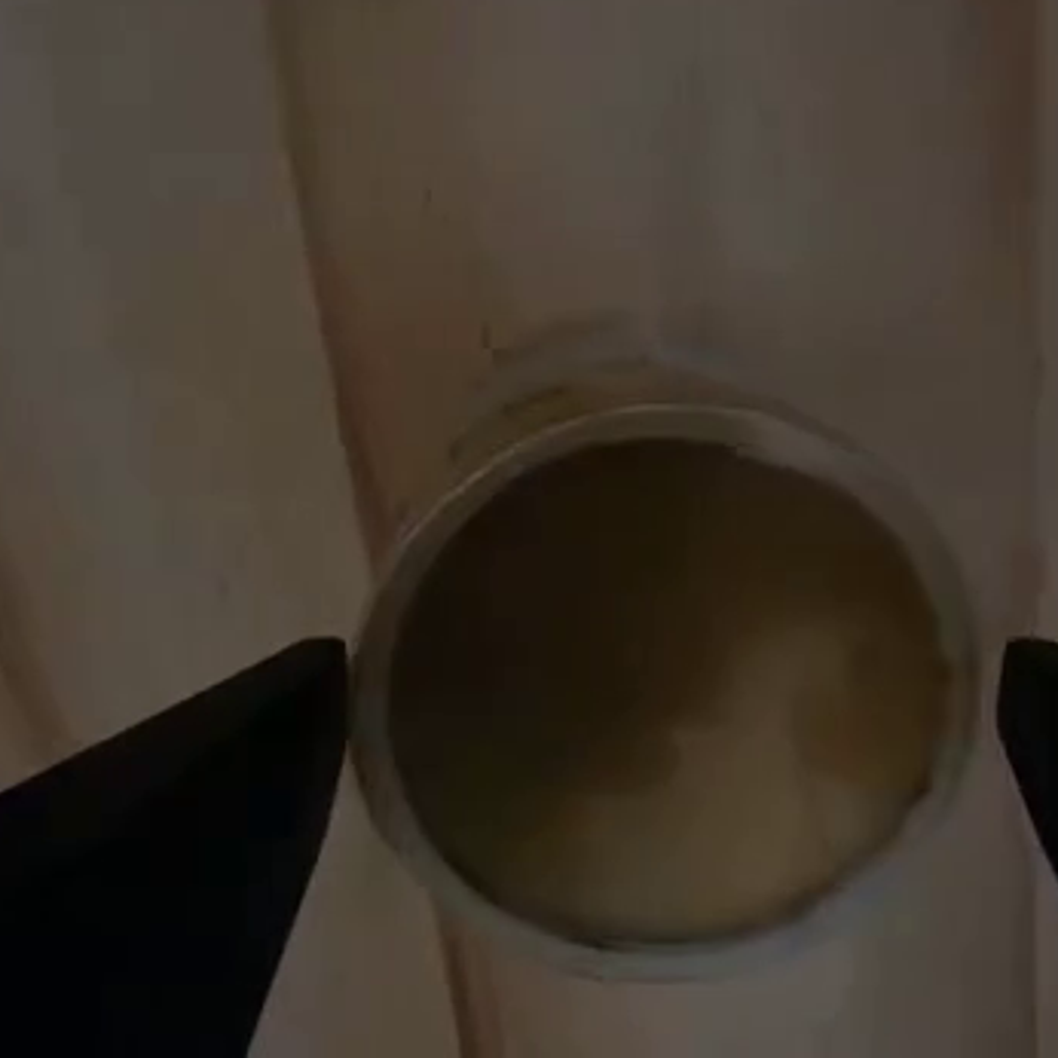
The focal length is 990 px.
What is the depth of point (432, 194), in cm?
18.4
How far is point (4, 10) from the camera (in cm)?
17.2
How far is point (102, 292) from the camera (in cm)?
18.5
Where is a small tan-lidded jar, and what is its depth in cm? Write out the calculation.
Pixel: (668, 701)
Edge pixels: (395, 562), (941, 810)
Size in the image = √((941 - 395)² + (810 - 562)²) = 600 px
True size ≈ 5.9 cm
Distance from the camera = focal length · true size / size in the image = 990 · 5.9 / 600 = 9.7 cm
